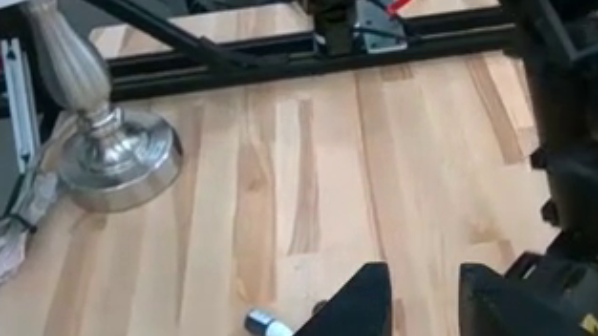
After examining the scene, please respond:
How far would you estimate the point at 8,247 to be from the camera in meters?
0.621

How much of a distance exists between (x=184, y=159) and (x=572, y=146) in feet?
1.557

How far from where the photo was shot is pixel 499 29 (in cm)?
78.3

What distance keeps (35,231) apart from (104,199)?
0.258ft

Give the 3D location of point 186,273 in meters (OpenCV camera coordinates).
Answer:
(-0.104, 0.101, 0.601)

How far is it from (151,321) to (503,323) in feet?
1.719

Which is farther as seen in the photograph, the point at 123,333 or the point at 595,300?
the point at 123,333

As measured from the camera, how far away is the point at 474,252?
0.557 metres

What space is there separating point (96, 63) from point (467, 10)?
0.472m

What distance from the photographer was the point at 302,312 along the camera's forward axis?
1.789ft

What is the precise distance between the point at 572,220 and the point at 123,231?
1.476ft

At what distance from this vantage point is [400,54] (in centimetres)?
78.1

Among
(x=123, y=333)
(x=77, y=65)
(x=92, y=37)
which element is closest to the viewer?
(x=123, y=333)

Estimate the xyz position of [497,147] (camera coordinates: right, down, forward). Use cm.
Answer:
(21.5, -2.2, 65.0)

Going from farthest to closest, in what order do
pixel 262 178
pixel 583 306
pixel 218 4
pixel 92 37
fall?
pixel 218 4 → pixel 92 37 → pixel 262 178 → pixel 583 306

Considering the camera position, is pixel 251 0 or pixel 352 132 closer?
pixel 352 132

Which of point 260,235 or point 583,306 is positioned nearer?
point 583,306

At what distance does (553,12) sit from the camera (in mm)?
304

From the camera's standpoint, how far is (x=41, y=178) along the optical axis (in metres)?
0.684

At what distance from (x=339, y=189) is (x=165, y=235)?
18.1 cm

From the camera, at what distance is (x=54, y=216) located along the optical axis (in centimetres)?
68.8

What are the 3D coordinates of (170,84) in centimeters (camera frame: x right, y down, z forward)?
(-15.7, -10.3, 80.9)

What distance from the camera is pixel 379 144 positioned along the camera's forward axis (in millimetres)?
684
